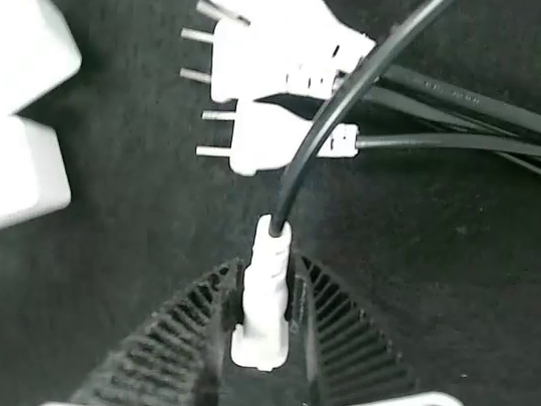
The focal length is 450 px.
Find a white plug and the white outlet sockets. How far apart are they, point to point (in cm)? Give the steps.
White plug: at (261, 312), depth ≈ 12.4 cm
White outlet sockets: at (11, 172), depth ≈ 14.7 cm
Difference in the image plane ≈ 9.1 cm
Depth difference = 14.7 - 12.4 = 2.3 cm
Distance = √(difference in the image plane² + depth difference²) = √(9.1² + 2.3²) = 9.4 cm
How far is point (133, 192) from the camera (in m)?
0.17
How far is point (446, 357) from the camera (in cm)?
16.2
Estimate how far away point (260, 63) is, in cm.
13.3
